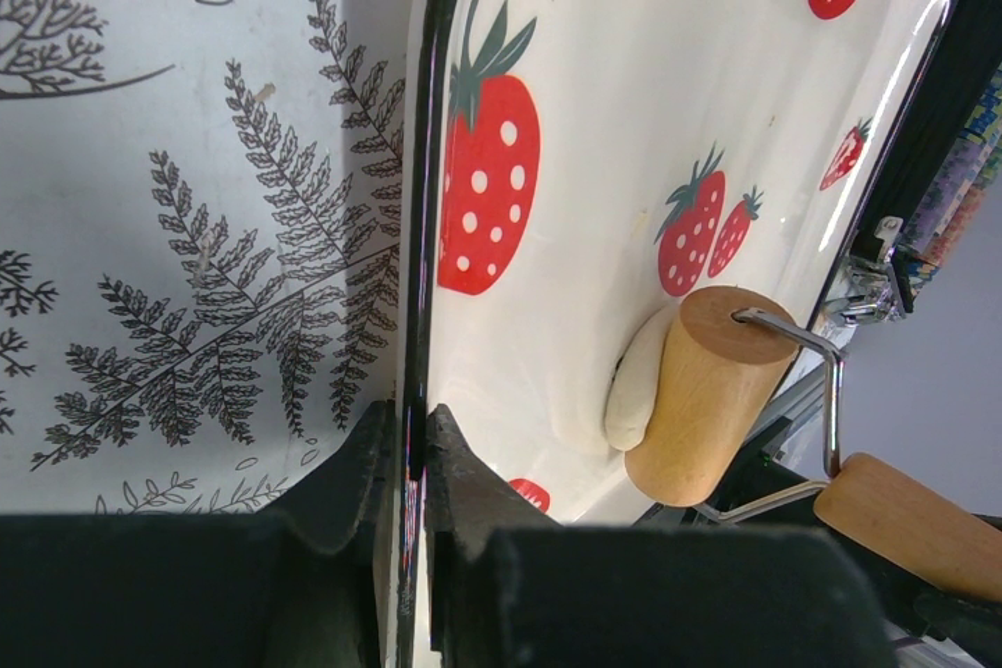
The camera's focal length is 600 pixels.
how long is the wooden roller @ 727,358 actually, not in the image Approximately 9.4cm.
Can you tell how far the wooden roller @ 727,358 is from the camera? 20.3cm or so.
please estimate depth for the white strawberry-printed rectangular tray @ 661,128 The camera is 18.1cm from the white strawberry-printed rectangular tray @ 661,128.
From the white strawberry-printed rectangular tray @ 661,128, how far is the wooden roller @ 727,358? roughly 8.0cm
